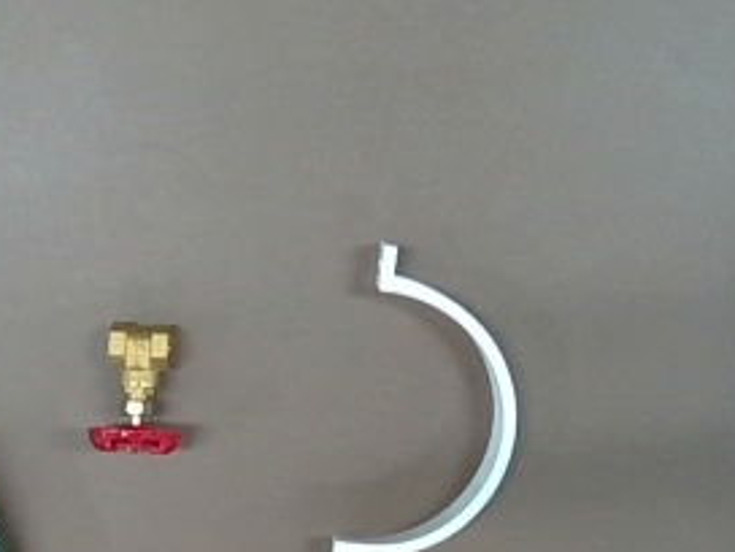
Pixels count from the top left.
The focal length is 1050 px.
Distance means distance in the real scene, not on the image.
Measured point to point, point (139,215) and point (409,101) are 165 mm apart.
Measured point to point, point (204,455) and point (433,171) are 211 mm apart.
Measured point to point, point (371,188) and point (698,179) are 184 mm apart.
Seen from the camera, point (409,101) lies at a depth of 608 mm.
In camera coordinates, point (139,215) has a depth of 597 mm.
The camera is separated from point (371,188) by 609 mm.
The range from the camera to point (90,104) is 591 mm.
